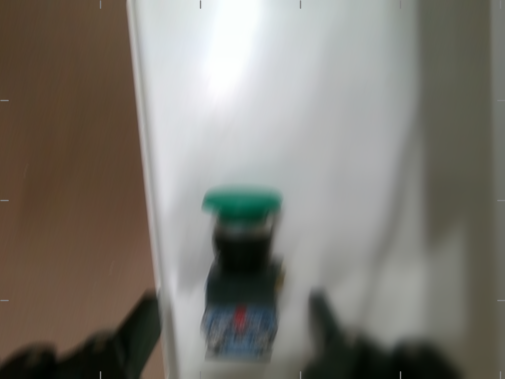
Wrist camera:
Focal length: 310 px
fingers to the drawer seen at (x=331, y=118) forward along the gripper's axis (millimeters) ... 11
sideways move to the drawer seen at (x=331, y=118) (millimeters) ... 52 to the right
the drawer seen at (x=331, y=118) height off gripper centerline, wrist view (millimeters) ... 98 up
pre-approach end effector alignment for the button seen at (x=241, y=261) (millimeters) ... 4 to the right, then 27 up
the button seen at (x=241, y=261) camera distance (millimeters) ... 147
